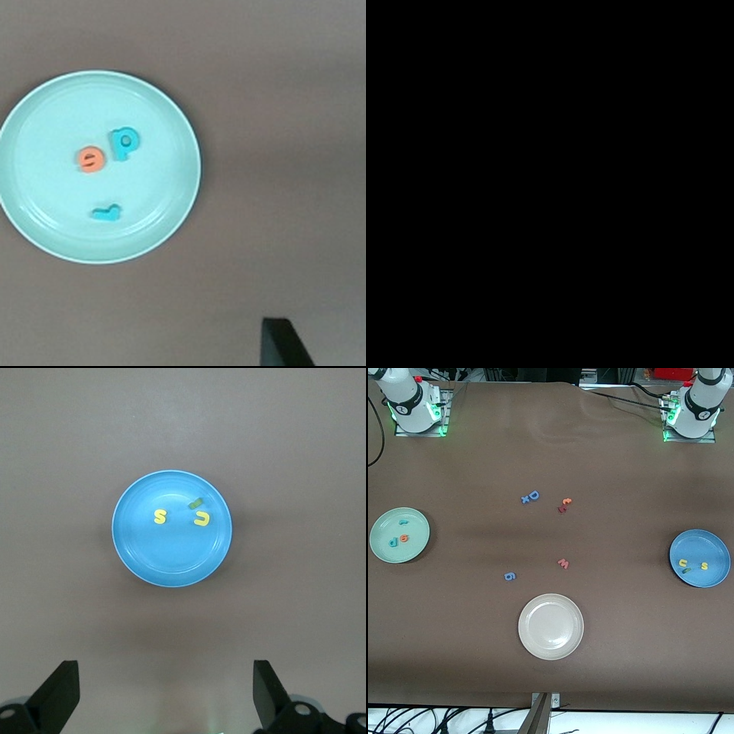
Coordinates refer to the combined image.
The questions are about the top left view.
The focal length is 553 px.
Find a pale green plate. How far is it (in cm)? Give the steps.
Position in the image: (53, 198)
Opposite edges: (97, 70), (97, 263)
Apparent span = 263 - 70 = 193 px
Physical span: about 19.7 cm
Distance from the camera = focal length * physical span / apparent span = 553 * 19.7 / 193 = 56.4 cm
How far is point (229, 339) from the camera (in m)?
0.618
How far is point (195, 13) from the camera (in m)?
0.514
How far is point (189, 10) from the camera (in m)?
0.513
